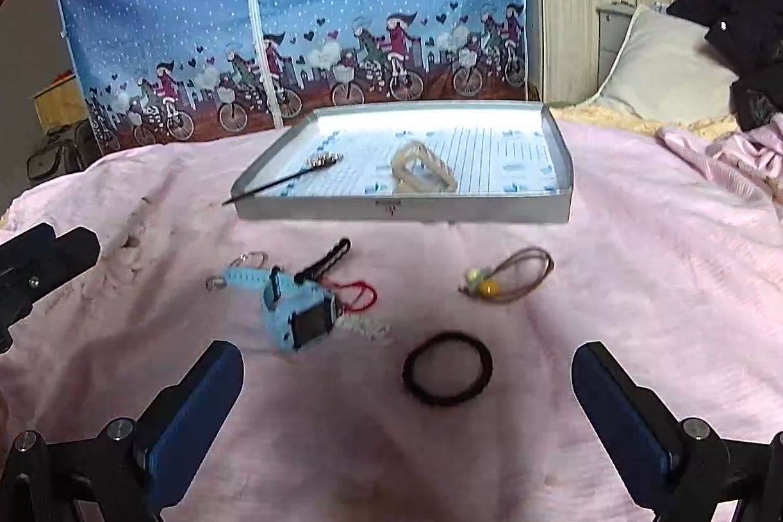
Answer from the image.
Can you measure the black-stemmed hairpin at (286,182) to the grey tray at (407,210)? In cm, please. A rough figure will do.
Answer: about 19 cm
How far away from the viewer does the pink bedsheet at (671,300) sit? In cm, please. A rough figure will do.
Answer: about 22 cm
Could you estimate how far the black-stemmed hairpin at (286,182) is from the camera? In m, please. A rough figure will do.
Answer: about 0.47 m
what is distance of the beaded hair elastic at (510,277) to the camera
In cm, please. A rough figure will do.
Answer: about 29 cm
